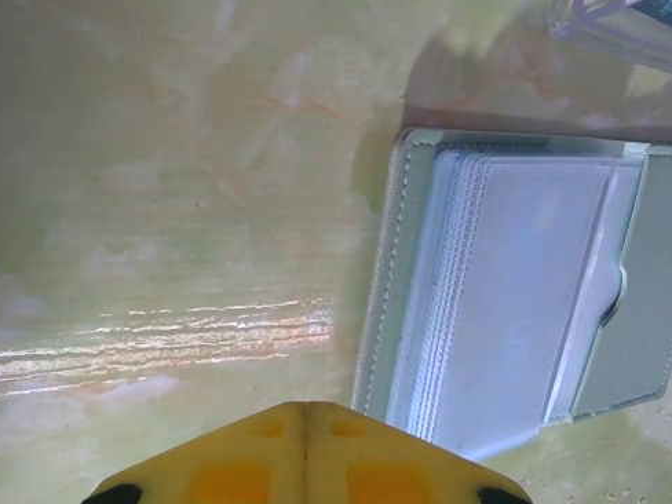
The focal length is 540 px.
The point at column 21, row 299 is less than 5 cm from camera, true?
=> No.
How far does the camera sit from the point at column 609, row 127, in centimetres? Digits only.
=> 17.5
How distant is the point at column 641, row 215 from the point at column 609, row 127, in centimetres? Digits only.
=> 3.3
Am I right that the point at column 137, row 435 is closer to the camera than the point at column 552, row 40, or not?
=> Yes.
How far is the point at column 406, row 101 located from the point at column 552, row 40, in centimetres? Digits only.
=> 5.1
